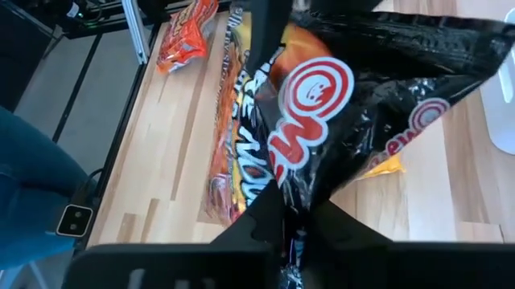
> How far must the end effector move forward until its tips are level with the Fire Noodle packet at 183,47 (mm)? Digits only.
365
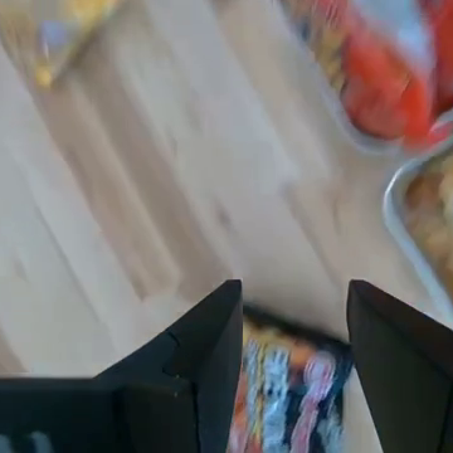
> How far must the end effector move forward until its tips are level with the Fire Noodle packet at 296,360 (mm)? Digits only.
151
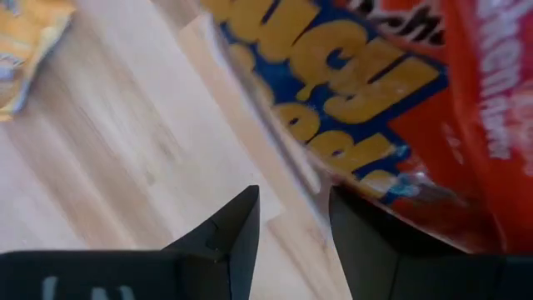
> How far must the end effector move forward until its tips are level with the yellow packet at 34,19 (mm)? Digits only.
98
